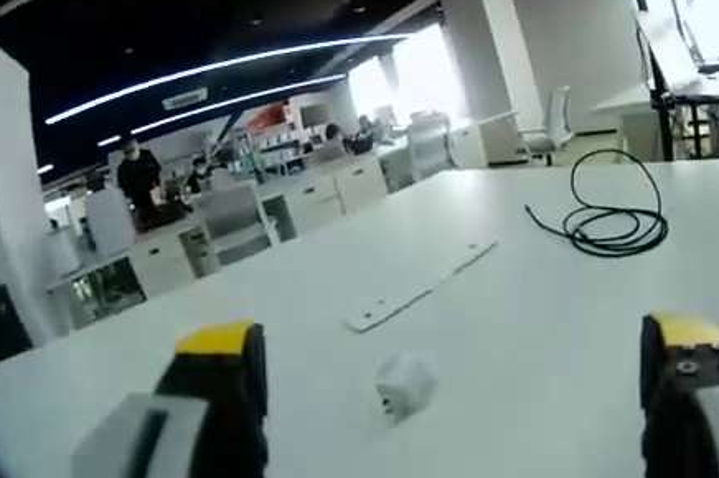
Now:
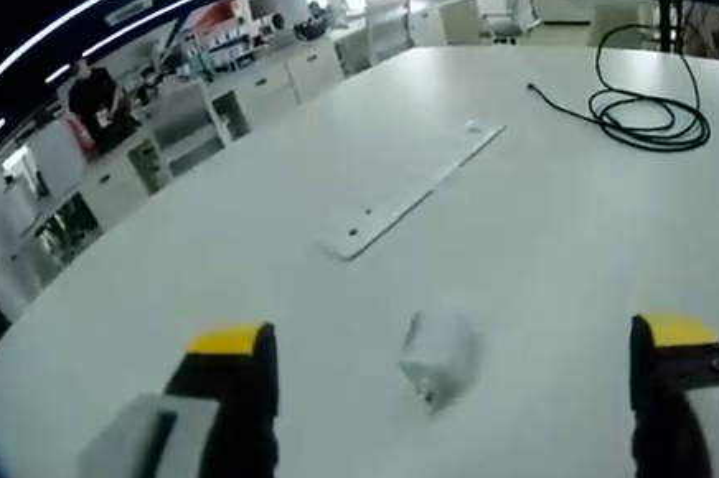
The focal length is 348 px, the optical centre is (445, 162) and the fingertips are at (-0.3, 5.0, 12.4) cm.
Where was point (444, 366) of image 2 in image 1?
[403, 389]
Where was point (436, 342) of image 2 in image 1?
[400, 374]
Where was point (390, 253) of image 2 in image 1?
[390, 329]
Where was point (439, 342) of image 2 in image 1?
[402, 374]
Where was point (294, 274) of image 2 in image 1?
[319, 339]
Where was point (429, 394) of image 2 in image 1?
[390, 408]
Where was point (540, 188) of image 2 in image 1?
[509, 289]
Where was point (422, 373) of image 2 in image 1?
[387, 392]
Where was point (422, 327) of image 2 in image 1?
[395, 365]
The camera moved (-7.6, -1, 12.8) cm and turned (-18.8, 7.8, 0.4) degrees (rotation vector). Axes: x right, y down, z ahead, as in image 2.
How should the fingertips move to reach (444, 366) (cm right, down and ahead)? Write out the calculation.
Same point in image 1: (403, 389)
Lens distortion: too large to triangulate
Depth by eye ≈ 17.7 cm
Right of the camera ≈ 0.0 cm
Down from the camera ≈ 11.9 cm
Offset = (right, down, depth) - fingertips = (0.0, 11.9, 17.7) - (-0.3, 5.0, 12.4) = (0.3, 6.9, 5.3) cm
Between the fingers? no
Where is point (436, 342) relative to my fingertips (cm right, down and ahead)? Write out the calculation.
Same point in image 1: (400, 374)
Lens distortion: too large to triangulate
Depth by eye ≈ 19.0 cm
Right of the camera ≈ -0.5 cm
Down from the camera ≈ 10.8 cm
Offset = (right, down, depth) - fingertips = (-0.5, 10.8, 19.0) - (-0.3, 5.0, 12.4) = (-0.2, 5.8, 6.6) cm
Between the fingers? no
